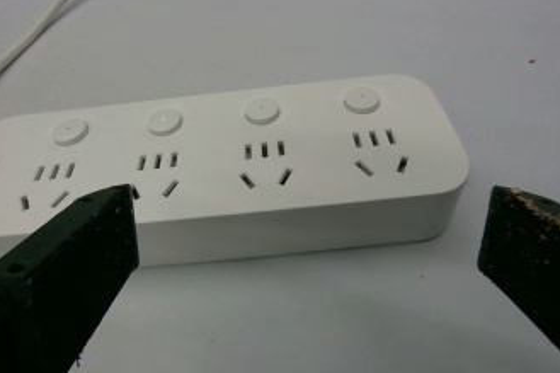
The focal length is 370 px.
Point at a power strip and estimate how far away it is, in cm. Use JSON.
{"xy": [319, 166], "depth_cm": 13.7}
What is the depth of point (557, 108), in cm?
18.5
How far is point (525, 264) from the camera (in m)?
0.075
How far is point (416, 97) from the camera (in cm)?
15.5
